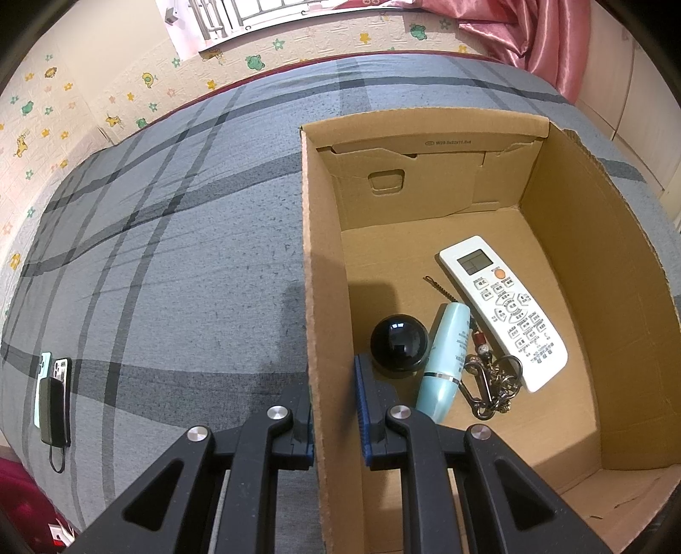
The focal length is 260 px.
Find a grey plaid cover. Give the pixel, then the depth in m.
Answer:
(170, 255), 0.291 m

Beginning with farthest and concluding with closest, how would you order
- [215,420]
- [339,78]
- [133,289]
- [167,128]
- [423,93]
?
[167,128] > [339,78] > [423,93] > [133,289] > [215,420]

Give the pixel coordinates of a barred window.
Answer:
[255,16]

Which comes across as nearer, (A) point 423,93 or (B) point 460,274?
(B) point 460,274

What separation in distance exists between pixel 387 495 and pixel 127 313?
347 mm

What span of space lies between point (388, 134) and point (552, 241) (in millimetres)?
182

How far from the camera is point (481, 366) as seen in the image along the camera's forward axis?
16.3 centimetres

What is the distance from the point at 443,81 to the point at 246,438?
2.229 feet

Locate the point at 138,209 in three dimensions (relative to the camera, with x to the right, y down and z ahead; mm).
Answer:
(-376, -164, 375)

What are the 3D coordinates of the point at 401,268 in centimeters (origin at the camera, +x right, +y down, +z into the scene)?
(5.5, -2.3, 21.8)

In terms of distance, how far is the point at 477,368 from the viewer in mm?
164

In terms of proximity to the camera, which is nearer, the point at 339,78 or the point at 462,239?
the point at 462,239

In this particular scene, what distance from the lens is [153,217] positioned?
1.140 feet

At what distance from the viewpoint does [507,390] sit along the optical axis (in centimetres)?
14.3

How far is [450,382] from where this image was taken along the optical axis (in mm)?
148

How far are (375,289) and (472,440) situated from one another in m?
0.160

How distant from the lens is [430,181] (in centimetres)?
20.0

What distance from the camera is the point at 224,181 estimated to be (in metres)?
0.343

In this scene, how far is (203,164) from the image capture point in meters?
0.388
